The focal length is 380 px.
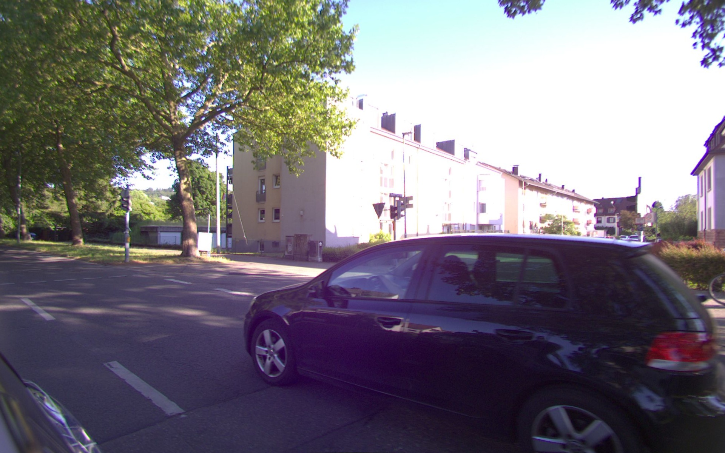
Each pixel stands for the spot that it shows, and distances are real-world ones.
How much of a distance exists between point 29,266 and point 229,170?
22417mm

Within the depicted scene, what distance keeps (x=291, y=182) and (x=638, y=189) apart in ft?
69.8

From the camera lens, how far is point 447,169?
4236 centimetres

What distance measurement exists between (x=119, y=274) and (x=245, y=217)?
70.9ft

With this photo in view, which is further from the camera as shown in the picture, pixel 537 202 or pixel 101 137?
pixel 537 202

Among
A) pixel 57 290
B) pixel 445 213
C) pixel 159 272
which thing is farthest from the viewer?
pixel 445 213

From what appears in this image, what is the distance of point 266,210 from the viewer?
31.7 metres

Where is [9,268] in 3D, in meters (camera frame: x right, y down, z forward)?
(-12.86, 1.54, 13.93)

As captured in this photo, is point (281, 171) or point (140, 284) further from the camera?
point (281, 171)

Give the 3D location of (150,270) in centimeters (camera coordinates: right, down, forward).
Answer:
(-749, 160, 1369)

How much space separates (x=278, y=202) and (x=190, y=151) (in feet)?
26.6

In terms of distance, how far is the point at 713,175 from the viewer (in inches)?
1078

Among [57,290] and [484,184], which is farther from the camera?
[484,184]

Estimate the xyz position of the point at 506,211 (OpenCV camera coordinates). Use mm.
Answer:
(25132, -2153, 63351)

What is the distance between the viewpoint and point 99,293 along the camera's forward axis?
8.32 meters

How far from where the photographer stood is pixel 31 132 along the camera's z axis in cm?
2761

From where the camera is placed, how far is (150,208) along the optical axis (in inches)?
2347

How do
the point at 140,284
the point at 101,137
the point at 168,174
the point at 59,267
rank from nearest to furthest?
the point at 140,284 < the point at 59,267 < the point at 168,174 < the point at 101,137

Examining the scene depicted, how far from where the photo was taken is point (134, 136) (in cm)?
2221

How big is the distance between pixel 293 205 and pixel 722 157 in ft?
98.3

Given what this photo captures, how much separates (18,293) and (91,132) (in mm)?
26436

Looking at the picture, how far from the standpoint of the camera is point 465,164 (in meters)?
45.6

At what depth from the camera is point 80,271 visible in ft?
41.8
